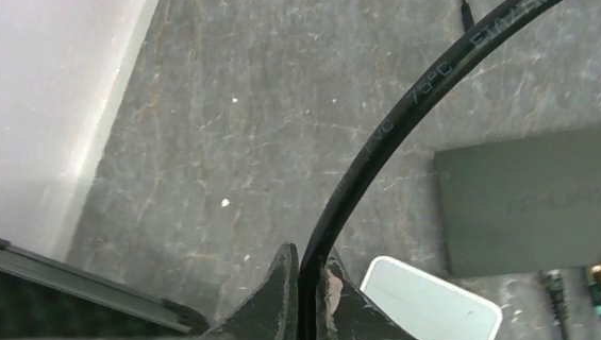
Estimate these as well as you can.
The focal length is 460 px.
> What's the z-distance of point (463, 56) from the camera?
8.9 centimeters.
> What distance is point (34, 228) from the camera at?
46.5 centimeters.
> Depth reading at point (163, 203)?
44.7 centimeters.
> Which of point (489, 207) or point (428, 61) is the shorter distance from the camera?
Point (489, 207).
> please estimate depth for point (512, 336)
34.0 centimeters.
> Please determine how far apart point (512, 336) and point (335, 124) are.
22.5 centimeters.
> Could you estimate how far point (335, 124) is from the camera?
41.2 centimeters.
